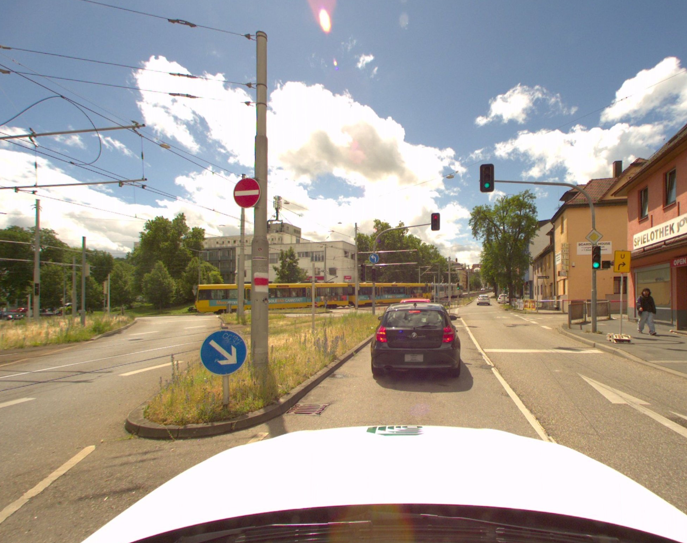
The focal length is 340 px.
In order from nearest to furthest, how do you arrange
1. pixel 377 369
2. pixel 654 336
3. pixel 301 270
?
pixel 377 369
pixel 654 336
pixel 301 270

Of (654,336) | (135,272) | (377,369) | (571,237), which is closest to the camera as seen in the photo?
(377,369)

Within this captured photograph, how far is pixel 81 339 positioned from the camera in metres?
14.4

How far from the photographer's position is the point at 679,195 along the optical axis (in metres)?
11.0

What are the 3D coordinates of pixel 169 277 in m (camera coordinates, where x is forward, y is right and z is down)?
(65.93, -30.33, 1.39)

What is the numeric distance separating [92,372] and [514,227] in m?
35.7

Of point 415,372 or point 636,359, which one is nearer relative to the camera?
point 415,372

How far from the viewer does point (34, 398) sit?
6366mm

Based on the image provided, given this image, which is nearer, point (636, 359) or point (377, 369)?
point (377, 369)

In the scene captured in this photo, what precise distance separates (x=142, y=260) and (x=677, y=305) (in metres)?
89.5

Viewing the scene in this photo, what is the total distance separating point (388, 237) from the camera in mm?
74992

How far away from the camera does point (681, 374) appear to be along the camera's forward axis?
17.6 feet

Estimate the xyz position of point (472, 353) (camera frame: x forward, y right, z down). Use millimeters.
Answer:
(8747, 3526, 2187)

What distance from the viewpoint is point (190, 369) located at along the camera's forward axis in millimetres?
7246

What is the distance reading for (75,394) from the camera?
21.0 feet

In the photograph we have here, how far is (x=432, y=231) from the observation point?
20.0 meters

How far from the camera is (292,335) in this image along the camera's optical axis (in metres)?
13.2

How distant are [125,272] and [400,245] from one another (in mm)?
53095

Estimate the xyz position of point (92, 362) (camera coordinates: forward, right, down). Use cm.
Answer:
(985, -647, 239)

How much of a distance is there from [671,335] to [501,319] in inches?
418

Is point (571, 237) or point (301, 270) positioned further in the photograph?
point (301, 270)

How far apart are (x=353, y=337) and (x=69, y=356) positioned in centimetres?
791

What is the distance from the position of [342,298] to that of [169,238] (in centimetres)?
4845
